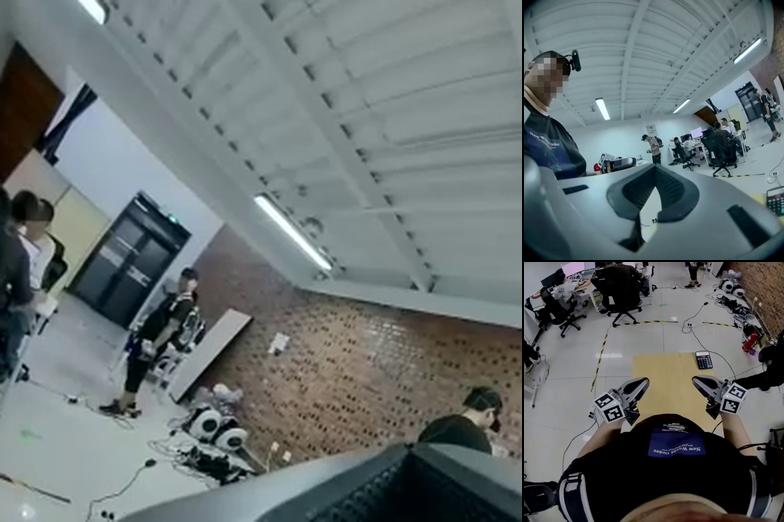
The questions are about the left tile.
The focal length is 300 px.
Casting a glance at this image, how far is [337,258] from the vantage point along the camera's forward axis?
4169 mm

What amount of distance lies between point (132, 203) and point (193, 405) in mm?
5703

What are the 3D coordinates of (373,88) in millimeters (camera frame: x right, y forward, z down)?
(631, 1767, -1147)

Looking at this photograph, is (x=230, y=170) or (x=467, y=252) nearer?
(x=467, y=252)

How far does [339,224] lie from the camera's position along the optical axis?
338.9cm

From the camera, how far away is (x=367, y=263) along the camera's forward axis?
3780 mm

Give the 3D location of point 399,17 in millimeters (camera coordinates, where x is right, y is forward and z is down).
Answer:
(585, 1296, -1343)

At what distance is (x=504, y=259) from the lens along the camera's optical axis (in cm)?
204.9

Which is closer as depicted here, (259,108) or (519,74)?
(519,74)

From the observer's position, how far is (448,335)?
2.47 meters

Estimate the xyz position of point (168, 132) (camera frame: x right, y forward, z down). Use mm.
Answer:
(-1104, 3581, -1421)

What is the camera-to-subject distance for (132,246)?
8.39m

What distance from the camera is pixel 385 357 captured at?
9.489 feet

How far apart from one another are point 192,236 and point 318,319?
5828 mm

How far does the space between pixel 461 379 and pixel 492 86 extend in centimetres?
234.1

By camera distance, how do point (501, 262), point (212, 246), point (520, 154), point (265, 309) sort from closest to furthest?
point (520, 154) < point (501, 262) < point (265, 309) < point (212, 246)

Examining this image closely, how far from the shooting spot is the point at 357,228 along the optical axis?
3.23m

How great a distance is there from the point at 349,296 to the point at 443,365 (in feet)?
5.71

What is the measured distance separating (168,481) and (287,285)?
347.9 cm

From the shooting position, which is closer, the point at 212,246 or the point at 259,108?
the point at 259,108

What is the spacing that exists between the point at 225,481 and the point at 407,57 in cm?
356.5

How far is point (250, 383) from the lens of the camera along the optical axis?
4.29 m

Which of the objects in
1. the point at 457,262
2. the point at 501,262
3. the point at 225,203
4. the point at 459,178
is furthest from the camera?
the point at 225,203
